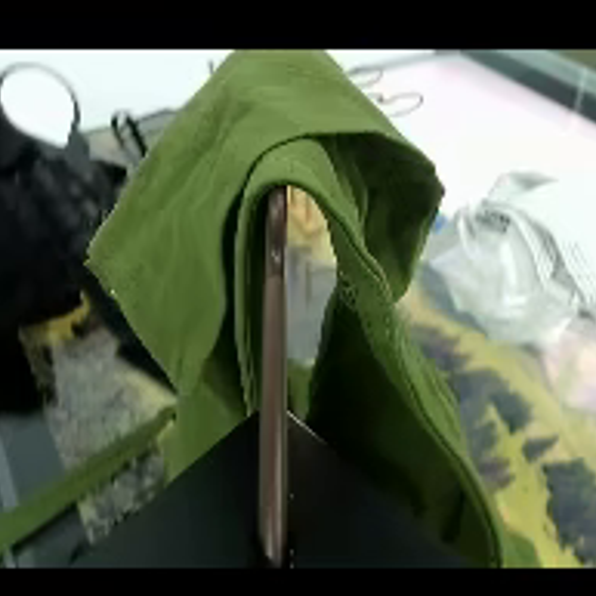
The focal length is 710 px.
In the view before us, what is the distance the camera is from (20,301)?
70.6 cm

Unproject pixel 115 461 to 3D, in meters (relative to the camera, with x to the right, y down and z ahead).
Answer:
(-0.151, 0.136, 0.575)

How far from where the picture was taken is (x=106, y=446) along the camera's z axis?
59.3 centimetres

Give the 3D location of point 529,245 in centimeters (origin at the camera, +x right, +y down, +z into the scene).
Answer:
(20.6, -4.6, 64.8)

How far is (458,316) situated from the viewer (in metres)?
0.72

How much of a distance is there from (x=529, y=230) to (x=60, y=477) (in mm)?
462

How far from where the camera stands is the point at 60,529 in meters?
0.53

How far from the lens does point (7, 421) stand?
0.62m

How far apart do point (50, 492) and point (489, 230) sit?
459 mm

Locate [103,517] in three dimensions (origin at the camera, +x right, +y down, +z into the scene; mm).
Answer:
(-152, 171, 536)

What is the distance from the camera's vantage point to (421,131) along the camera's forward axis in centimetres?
103.6

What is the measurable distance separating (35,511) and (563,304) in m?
0.49

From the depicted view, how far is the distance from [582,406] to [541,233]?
0.16 m

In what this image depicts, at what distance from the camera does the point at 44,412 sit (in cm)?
62.5

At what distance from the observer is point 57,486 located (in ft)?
1.85

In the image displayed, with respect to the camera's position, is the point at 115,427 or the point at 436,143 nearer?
the point at 115,427

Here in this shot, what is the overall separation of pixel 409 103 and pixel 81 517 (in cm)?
81.2

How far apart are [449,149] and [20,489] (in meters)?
0.70

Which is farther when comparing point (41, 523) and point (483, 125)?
point (483, 125)

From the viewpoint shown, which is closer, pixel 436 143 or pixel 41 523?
pixel 41 523

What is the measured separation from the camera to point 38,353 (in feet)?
2.25
